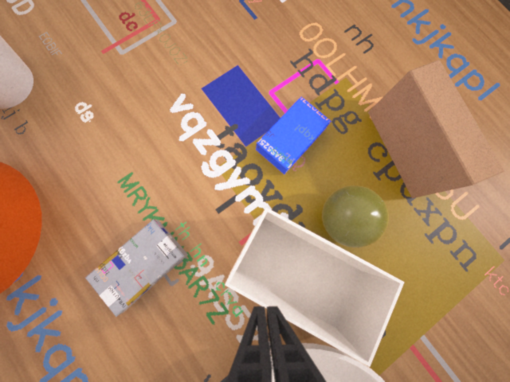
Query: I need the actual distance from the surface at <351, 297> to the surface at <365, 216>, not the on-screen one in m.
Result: 0.067
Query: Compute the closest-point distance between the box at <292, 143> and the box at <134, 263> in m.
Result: 0.093
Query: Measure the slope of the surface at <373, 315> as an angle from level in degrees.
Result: 90
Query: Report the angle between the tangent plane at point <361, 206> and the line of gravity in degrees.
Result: 74
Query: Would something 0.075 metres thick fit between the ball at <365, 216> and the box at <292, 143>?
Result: nope
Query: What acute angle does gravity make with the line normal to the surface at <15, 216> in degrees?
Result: 90
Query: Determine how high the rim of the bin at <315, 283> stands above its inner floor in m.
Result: 0.049
